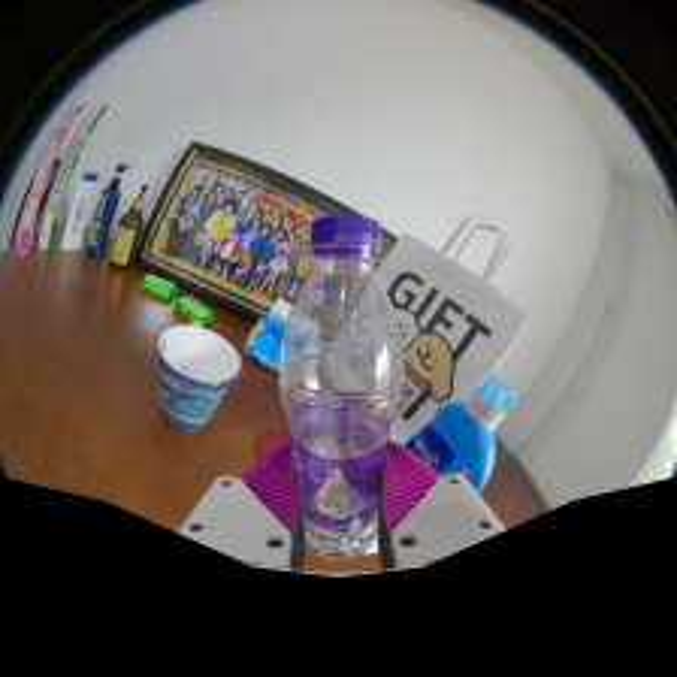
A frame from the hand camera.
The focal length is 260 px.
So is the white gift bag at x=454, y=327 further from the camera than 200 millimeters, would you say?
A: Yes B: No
A
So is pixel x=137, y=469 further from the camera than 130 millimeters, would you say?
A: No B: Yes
B
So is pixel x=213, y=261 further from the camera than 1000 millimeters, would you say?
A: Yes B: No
B
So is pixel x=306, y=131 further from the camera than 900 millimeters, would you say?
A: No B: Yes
A
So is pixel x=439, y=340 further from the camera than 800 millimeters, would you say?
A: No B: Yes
A
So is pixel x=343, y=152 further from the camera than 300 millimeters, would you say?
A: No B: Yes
B
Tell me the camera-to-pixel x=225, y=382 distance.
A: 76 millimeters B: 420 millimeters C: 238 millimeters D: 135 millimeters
C
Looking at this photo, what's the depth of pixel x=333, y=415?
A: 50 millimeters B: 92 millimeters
B
